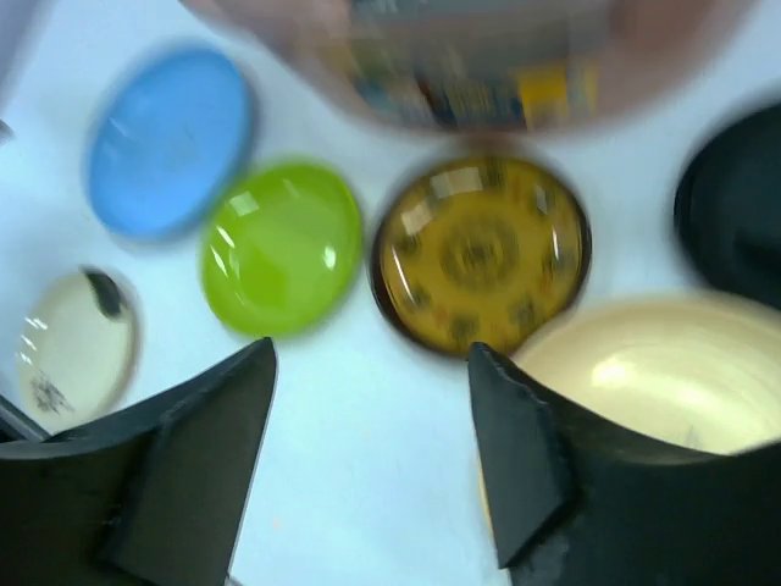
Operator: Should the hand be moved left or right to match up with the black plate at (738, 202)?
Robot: right
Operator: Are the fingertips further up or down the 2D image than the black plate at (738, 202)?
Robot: down
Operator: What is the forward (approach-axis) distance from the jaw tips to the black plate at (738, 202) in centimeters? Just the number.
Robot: 13.7
